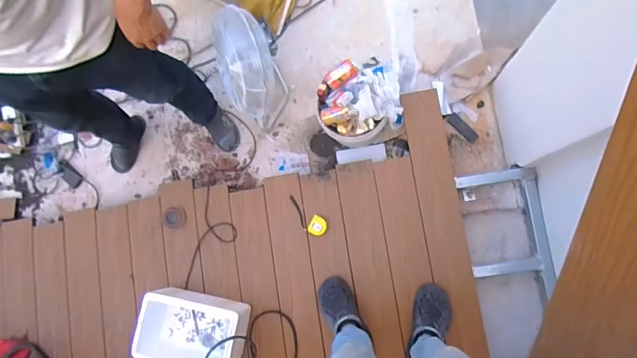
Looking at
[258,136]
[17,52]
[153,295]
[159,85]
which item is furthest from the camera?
[258,136]

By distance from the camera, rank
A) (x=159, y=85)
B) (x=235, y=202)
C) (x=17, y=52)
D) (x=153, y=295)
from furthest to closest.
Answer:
(x=235, y=202) → (x=153, y=295) → (x=159, y=85) → (x=17, y=52)

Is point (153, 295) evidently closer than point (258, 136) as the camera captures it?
Yes

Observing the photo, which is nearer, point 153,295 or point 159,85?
point 159,85

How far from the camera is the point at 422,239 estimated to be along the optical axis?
1.335 metres

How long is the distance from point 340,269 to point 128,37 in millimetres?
959

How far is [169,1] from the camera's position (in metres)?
1.724

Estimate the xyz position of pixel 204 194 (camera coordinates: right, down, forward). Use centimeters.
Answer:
(-43.8, 5.9, 147.4)

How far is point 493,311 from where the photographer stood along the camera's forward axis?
136.3 cm

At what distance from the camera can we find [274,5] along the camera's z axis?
1.579m

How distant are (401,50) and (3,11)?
1.248 metres

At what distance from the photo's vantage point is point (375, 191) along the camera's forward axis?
1379mm

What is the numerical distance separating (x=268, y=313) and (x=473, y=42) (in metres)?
1.310

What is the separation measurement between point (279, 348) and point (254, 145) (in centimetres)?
80.2

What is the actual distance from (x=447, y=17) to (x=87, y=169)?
1.654 metres

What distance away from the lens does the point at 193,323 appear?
1411 mm

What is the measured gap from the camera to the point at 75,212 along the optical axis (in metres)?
1.555

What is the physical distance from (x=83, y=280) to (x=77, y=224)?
22.4cm

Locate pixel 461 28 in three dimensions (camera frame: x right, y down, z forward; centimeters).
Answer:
(56.8, -59.6, 149.7)

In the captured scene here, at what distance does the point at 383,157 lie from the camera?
4.900ft

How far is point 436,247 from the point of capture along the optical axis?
1325 millimetres

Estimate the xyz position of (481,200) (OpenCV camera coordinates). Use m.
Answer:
(0.608, 0.080, 1.386)

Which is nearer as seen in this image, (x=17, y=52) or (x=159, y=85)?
(x=17, y=52)
